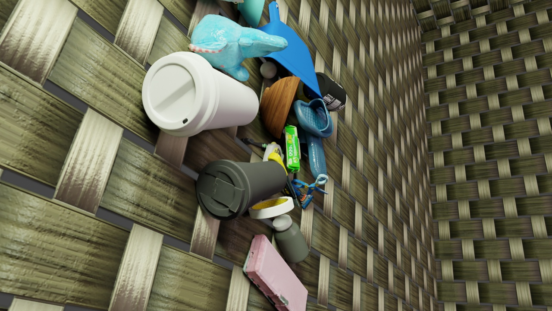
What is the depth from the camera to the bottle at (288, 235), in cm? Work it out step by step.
Edges: (279, 216), (300, 262)
True span across the line of sight ≈ 11.6 cm
Apparent span = √((300 − 279)² + (262 − 216)²) = 51 px
Focal length ≈ 400 px
Depth = focal length × true span ÷ apparent span = 400 × 11.6 ÷ 51 = 91.0 cm
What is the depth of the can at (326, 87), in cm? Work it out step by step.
Edges: (304, 84), (340, 109)
True span across the line of sight ≈ 12.5 cm
Apparent span = √((340 − 304)² + (109 − 84)²) = 44 px
Depth = focal length × true span ÷ apparent span = 400 × 12.5 ÷ 44 = 113.6 cm
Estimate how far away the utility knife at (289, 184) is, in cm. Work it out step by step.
Edges: (269, 154), (300, 206)
True span across the line of sight ≈ 14.2 cm
Apparent span = √((300 − 269)² + (206 − 154)²) = 61 px
Depth = focal length × true span ÷ apparent span = 400 × 14.2 ÷ 61 = 93.1 cm
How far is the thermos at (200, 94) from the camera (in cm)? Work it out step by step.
Edges: (141, 96), (257, 96)
True span across the line of sight ≈ 20.3 cm
Apparent span = 257 − 141 = 116 px
Depth = focal length × true span ÷ apparent span = 400 × 20.3 ÷ 116 = 70.0 cm
